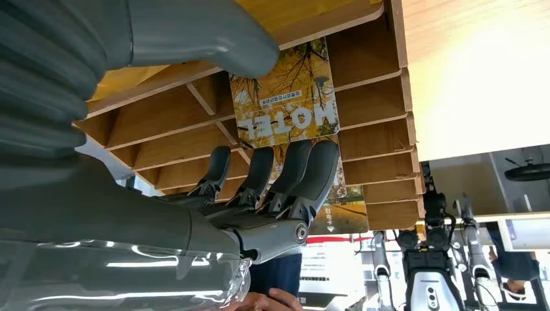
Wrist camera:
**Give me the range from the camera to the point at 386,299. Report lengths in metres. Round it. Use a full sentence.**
In camera coordinates, the point at 386,299 has a depth of 1.9 m.

